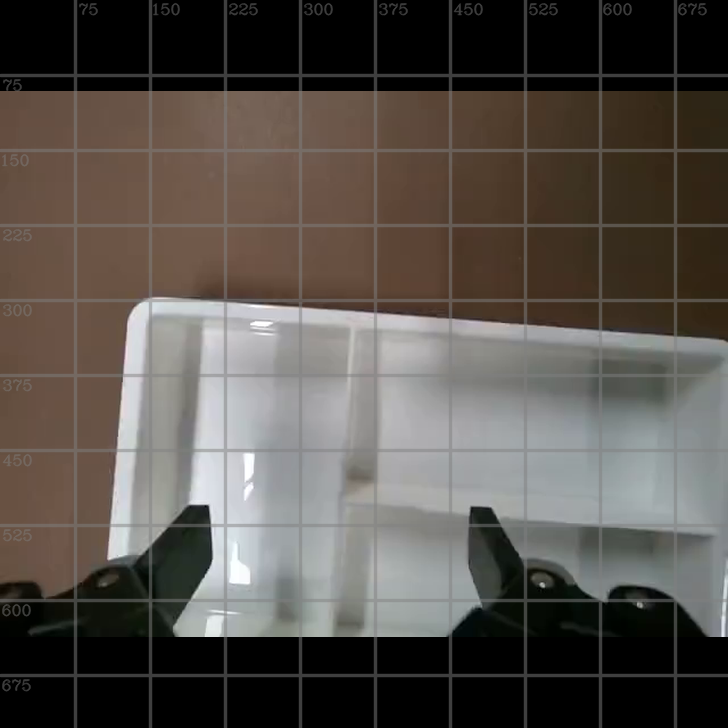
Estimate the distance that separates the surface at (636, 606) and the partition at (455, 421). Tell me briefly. About 12 cm apart.
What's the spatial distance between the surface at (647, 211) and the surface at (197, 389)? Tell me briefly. Estimated: 22 cm.
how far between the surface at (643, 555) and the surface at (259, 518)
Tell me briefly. Roughly 17 cm in a straight line.
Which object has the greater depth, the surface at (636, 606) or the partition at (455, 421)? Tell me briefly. The partition at (455, 421), by depth.
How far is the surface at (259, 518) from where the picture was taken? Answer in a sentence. The depth is 20 cm.
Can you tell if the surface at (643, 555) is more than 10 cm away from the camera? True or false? True
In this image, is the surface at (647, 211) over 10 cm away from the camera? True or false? True
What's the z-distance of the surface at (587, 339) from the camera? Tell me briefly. 18 cm or so.
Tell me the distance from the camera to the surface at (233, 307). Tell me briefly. Around 18 cm.
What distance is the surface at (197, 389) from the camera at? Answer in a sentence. That's 20 cm.
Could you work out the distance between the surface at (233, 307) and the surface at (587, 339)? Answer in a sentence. That's roughly 14 cm.
